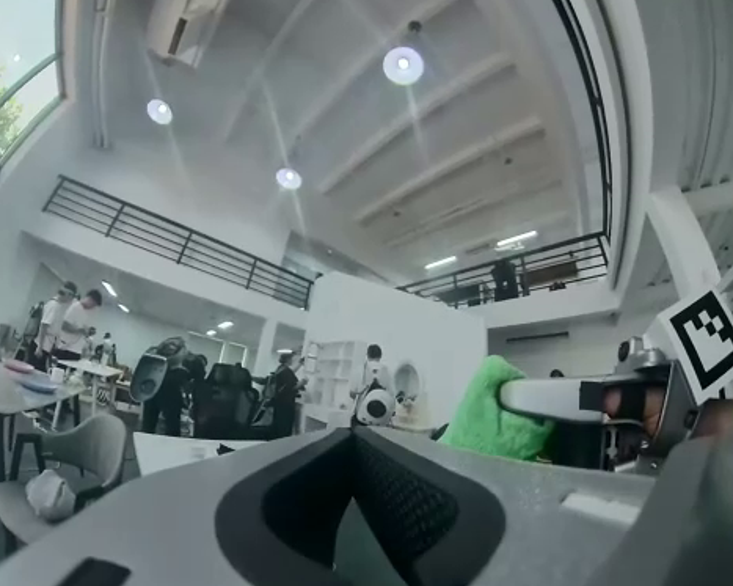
The spot at 270,255 lies at a distance from the green cloth at pixel 495,409 of about 5.80 m.
The spot at 264,167 lies at a distance from the spot at 336,336 of about 4.78 m.
The spot at 261,316 lies at a distance from the spot at 501,189 of about 6.62 m.
The spot at 407,206 lies at a distance from the spot at 371,88 of about 3.30 m.
Seen from the camera, of the spot at 501,189 and the green cloth at pixel 495,409 the further one is the spot at 501,189.
Between the spot at 264,167 and the spot at 336,336, the one that comes first in depth is the spot at 336,336.
In the depth comparison of the spot at 270,255 and the spot at 407,206, the closer one is the spot at 270,255.
The spot at 371,88 is at a depth of 3.90 m.
